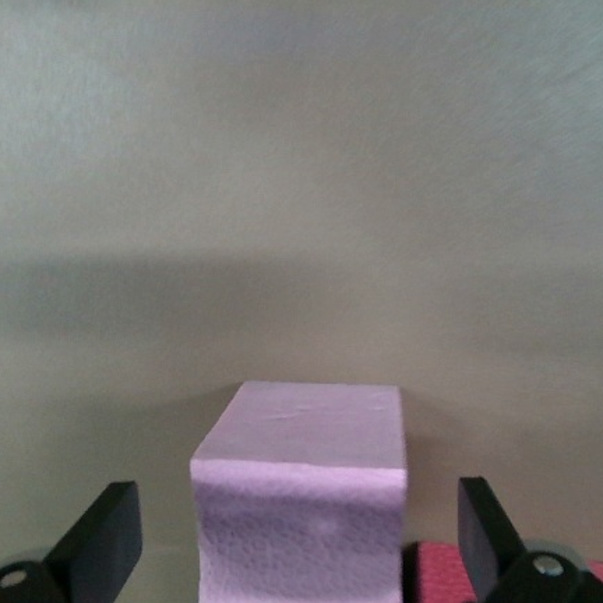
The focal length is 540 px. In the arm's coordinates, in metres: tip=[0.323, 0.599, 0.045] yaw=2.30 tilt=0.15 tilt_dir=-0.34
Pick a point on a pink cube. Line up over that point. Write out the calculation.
Pink cube: at (299, 504)
Spot straight below the gripper: (301, 486)
Error right in the image ~ 0.003 m
Error up in the image ~ 0.004 m
Image right, in the arm's axes = (cos(yaw), sin(yaw)) = (cos(2.30), sin(2.30)) = (-0.666, 0.746)
Image up, in the arm's axes = (-sin(yaw), cos(yaw)) = (-0.746, -0.666)
Move = error right * image right + error up * image up = 0.003 * (-0.666, 0.746) + 0.004 * (-0.746, -0.666) = (-0.005, 0.000) m
Goal = tip + move = (0.323, 0.599) + (-0.005, 0.000) = (0.318, 0.599) m
Distance to move = sqrt((-0.005)**2 + 0.000**2) = 0.005 m
Lined up already (within 0.02 m)? 0.005 < 0.02, so yes
